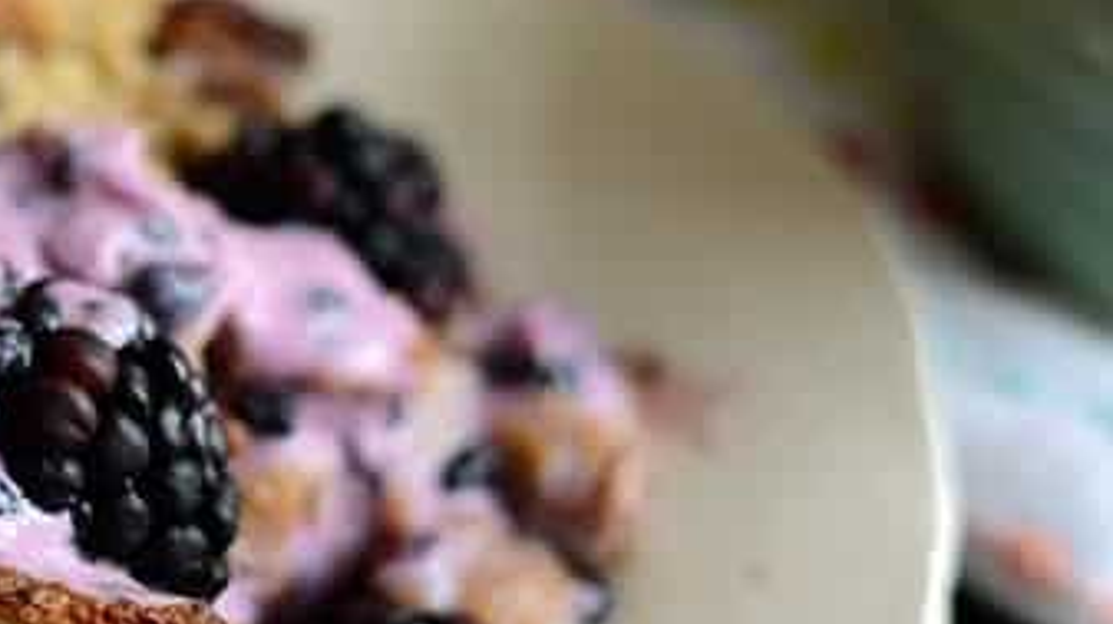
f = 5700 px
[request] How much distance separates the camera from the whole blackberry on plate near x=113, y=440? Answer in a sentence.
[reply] Relative to the camera, the whole blackberry on plate near x=113, y=440 sits at a depth of 415 millimetres.
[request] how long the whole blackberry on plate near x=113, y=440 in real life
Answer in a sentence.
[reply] The overall length of the whole blackberry on plate near x=113, y=440 works out to 25 millimetres.
